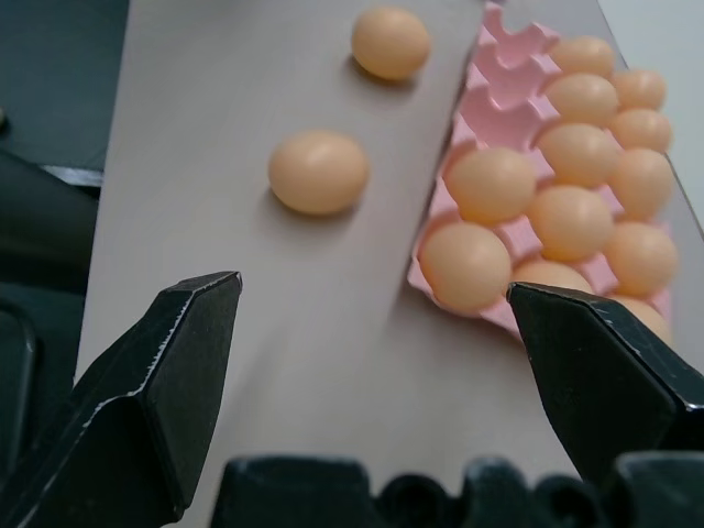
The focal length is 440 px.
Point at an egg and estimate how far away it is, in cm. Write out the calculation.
Location: (319, 167)
Opposite edges: (268, 172), (369, 172)
Size in pixels = 369 - 268 = 101 px
Physical size: about 4.7 cm
Depth = focal length * physical size / size in pixels = 440 * 4.7 / 101 = 20.5 cm
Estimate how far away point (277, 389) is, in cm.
17.8
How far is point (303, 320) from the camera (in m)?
0.19
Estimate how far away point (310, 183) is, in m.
0.19
